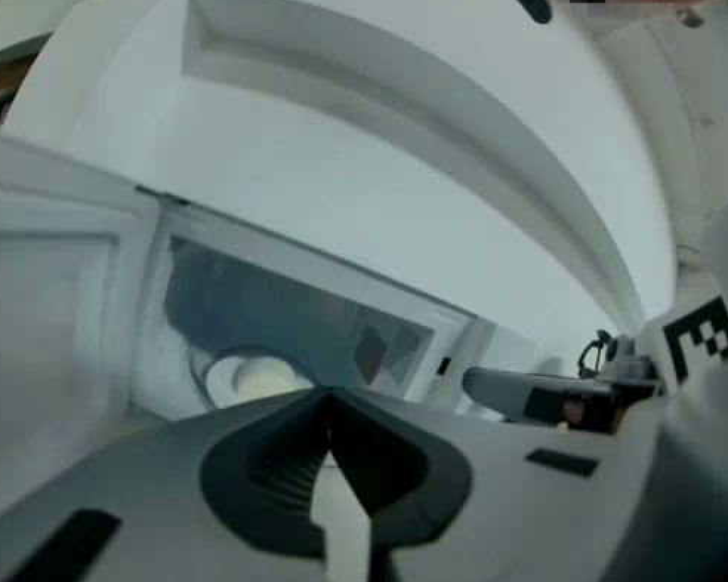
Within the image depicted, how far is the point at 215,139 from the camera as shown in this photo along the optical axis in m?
0.35

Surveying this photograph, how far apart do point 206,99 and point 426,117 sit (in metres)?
0.54

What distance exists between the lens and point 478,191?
1.803ft

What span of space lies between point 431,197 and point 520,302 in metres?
0.46

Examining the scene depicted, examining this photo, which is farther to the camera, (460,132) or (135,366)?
(460,132)

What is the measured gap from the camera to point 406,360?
26.2 centimetres

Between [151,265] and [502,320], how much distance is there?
2.631 ft

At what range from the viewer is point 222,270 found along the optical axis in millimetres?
355

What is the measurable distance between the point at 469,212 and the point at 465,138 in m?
0.21

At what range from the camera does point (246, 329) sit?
0.39 metres

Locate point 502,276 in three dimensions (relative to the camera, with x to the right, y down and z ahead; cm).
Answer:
(41.0, -3.9, 61.9)

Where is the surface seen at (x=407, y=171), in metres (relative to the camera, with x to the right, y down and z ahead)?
(0.108, -0.280, 0.484)

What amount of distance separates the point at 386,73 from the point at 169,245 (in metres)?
0.56

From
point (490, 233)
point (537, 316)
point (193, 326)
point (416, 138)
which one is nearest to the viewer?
point (193, 326)

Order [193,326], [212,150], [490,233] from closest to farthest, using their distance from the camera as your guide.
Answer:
[193,326], [212,150], [490,233]

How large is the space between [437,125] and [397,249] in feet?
1.15

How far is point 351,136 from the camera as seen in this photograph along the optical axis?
0.43 meters

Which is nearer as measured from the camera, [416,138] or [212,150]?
[212,150]

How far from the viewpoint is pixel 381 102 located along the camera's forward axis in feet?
1.43

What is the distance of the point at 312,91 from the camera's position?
388 millimetres

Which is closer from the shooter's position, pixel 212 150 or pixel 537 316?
pixel 212 150

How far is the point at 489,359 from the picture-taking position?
0.23m

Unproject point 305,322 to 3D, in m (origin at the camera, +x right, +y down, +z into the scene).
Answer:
(-0.112, 0.061, 0.418)
